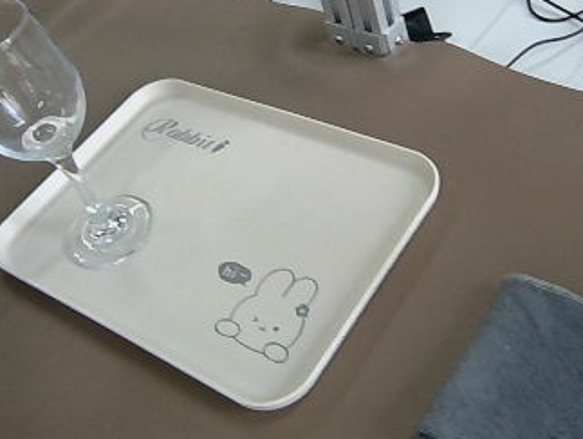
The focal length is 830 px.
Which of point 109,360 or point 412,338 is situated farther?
point 109,360

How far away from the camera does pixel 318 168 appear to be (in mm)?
636

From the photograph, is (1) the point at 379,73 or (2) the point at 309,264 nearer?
(2) the point at 309,264

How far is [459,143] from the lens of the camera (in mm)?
617

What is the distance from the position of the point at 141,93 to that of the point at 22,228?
158 millimetres

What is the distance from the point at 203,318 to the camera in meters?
0.575

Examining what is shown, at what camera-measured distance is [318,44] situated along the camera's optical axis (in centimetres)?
73.7

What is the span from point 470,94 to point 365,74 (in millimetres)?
95

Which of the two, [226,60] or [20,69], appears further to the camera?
[226,60]

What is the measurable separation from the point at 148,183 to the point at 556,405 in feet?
1.187

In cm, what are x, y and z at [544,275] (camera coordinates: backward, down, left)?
(-52.6, 3.5, -15.9)

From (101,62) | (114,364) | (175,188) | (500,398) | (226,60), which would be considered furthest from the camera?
(101,62)

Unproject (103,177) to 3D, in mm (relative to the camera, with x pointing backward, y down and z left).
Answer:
(-697, -35, 155)

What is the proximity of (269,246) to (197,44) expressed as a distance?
0.273 meters

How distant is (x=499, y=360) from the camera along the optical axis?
0.485 metres

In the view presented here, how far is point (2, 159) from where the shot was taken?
752mm

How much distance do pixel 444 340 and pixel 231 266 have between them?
16.3 centimetres

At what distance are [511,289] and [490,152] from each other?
13.1 centimetres

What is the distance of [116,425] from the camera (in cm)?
54.1

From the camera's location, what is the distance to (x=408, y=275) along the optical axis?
55.4 centimetres

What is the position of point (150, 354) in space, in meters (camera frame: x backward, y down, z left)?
(-0.569, 0.089, 0.093)

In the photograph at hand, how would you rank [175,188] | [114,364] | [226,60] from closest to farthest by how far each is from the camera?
[114,364], [175,188], [226,60]

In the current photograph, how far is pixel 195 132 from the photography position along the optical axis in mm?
702
